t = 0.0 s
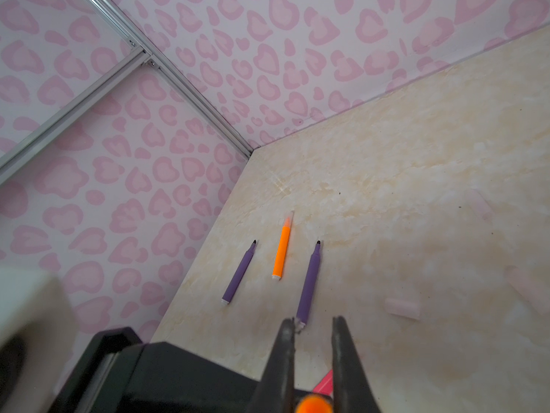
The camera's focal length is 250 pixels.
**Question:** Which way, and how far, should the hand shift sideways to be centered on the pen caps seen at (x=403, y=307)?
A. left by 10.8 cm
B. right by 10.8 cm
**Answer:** B. right by 10.8 cm

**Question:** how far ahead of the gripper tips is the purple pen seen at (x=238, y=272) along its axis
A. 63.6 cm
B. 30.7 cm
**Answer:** B. 30.7 cm

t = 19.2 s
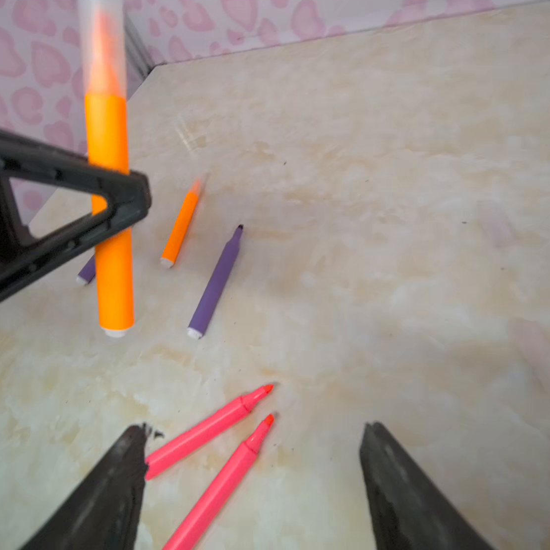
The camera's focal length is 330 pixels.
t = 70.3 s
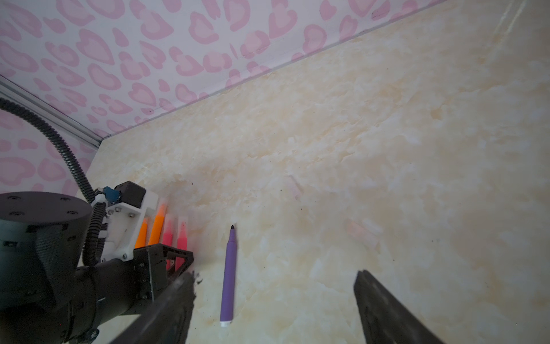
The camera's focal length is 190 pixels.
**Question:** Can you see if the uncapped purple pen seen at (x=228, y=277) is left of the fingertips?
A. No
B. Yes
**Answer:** B. Yes

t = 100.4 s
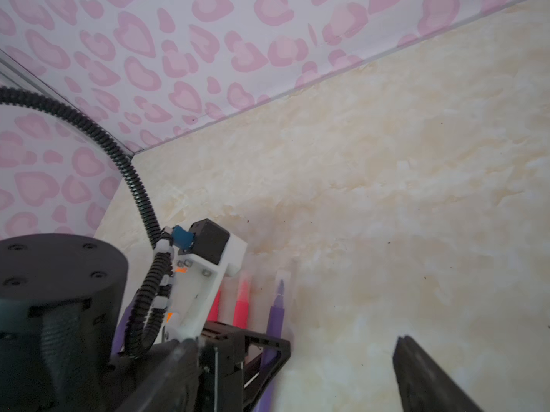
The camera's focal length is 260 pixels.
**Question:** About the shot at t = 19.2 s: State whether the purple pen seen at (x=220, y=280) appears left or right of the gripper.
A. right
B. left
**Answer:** B. left

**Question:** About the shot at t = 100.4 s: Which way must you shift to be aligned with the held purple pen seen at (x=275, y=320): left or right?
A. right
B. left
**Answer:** B. left

